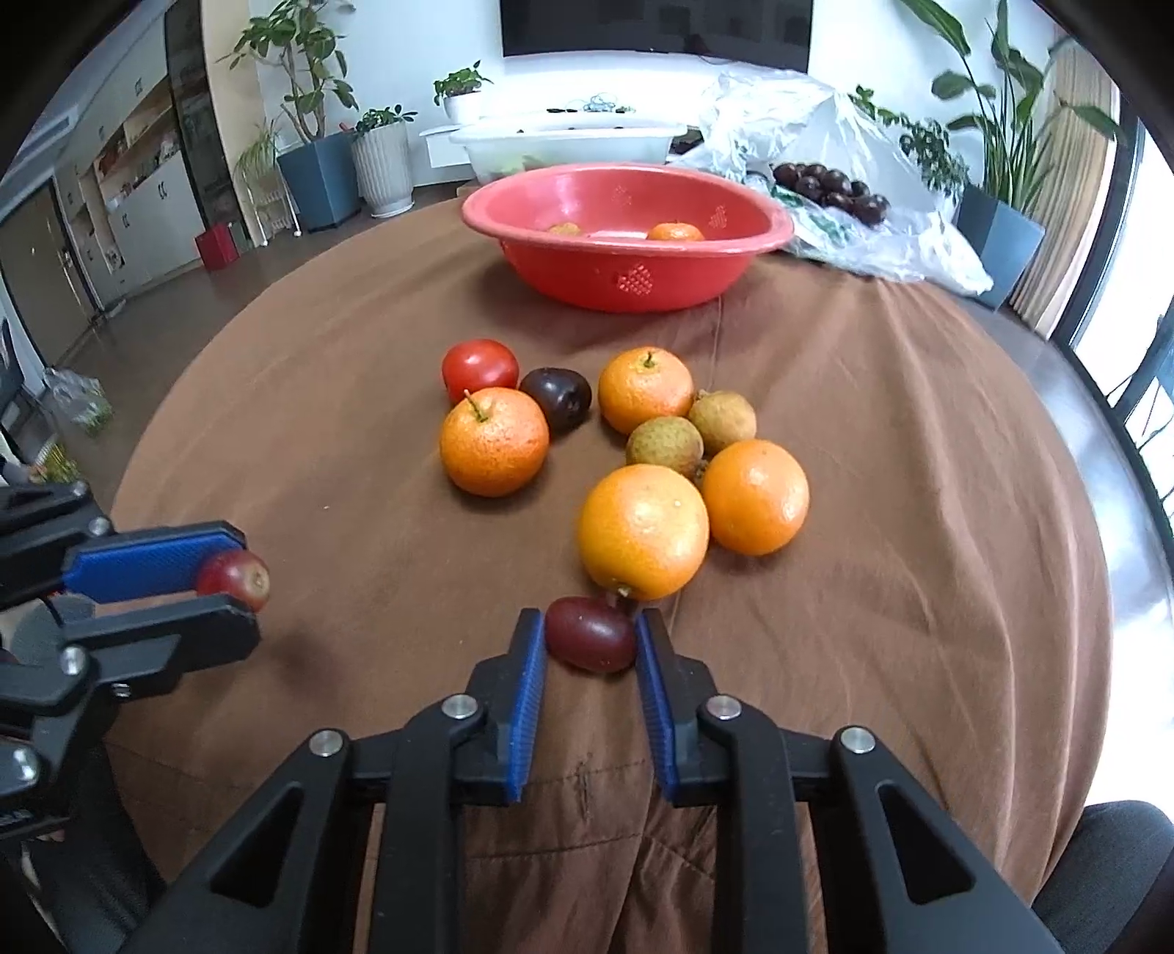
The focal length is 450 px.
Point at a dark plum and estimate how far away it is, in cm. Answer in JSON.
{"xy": [559, 395], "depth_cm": 15.0}
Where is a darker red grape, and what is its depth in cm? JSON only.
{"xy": [591, 634], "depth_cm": 10.6}
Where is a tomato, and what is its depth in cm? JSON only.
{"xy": [480, 366], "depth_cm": 14.8}
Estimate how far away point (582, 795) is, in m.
0.095
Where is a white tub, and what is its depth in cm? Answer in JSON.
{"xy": [565, 139], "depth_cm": 25.2}
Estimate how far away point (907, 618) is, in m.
0.116
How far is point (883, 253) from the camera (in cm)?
23.4
